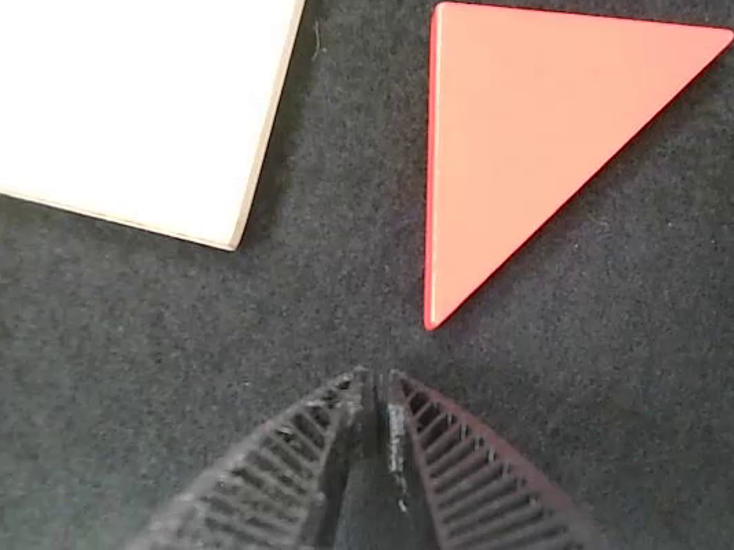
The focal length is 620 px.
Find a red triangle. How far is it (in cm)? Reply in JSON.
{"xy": [534, 132], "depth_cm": 13.5}
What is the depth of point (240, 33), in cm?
13.6
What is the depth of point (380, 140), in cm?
14.0
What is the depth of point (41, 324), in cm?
12.9
